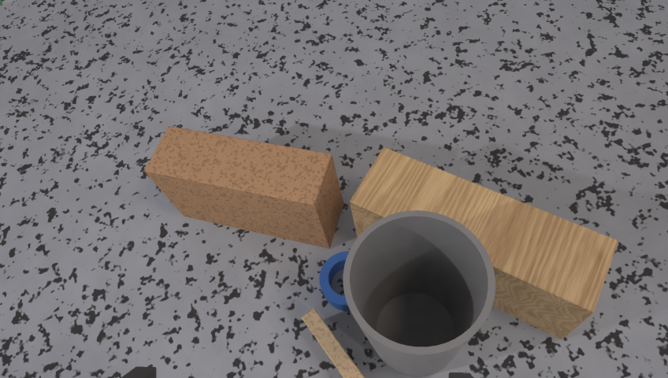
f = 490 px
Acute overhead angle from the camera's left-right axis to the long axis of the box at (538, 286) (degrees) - 31 degrees
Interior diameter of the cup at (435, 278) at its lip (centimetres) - 8.0 centimetres
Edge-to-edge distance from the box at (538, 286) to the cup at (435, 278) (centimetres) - 0.9 centimetres
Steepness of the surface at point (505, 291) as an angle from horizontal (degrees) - 90 degrees
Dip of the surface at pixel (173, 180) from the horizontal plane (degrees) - 89 degrees
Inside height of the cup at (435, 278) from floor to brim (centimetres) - 12.8 centimetres
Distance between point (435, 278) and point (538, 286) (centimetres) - 7.6 centimetres
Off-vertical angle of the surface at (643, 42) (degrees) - 90 degrees
